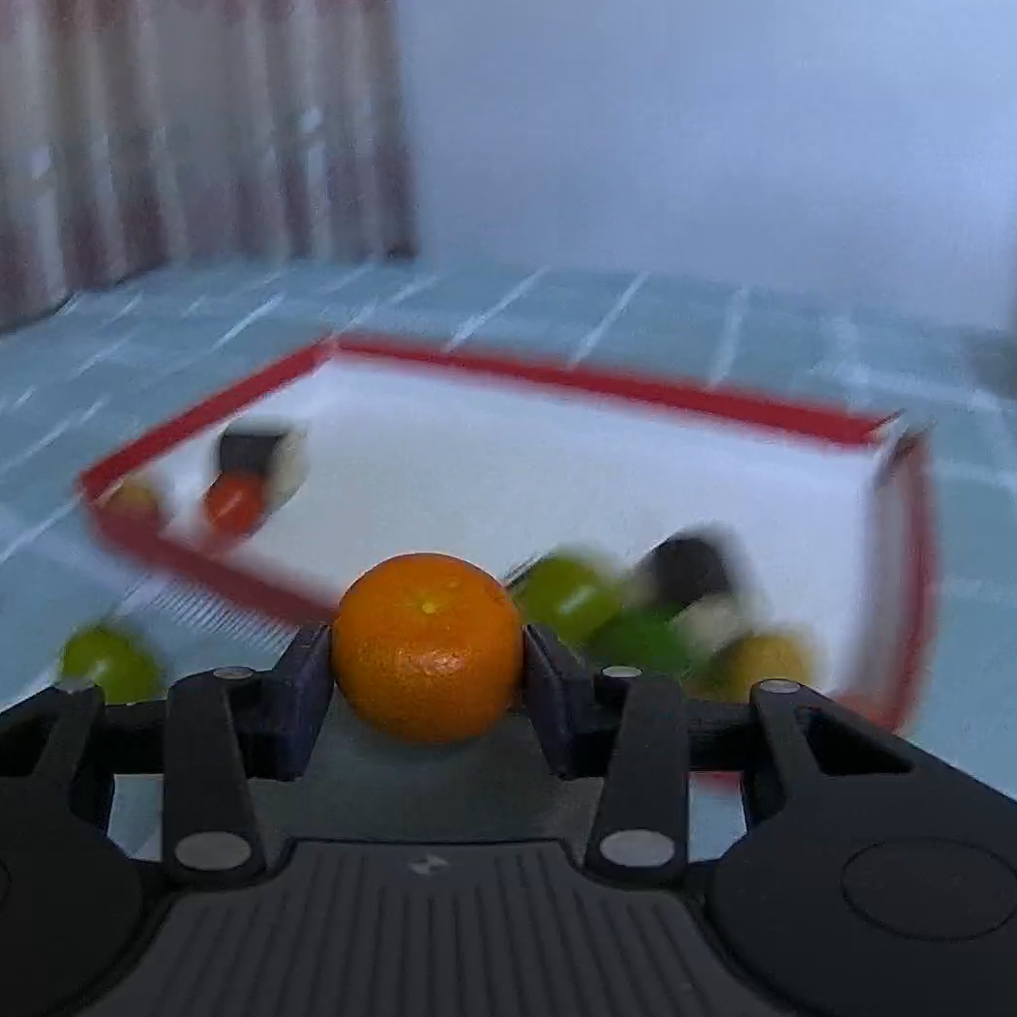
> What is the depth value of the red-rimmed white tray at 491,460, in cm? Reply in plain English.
Seen from the camera, the red-rimmed white tray at 491,460 lies at a depth of 33.6 centimetres.
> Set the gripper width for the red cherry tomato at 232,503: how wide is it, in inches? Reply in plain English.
The span of the red cherry tomato at 232,503 from edge to edge is 1.0 inches.
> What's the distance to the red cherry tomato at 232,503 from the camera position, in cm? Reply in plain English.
In camera coordinates, the red cherry tomato at 232,503 has a depth of 28.8 centimetres.
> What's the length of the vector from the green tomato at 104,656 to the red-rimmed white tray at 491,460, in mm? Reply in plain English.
The red-rimmed white tray at 491,460 lies at a distance from the green tomato at 104,656 of about 196 millimetres.
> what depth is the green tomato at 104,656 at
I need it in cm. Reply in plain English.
The green tomato at 104,656 sits 20.1 centimetres from the camera.
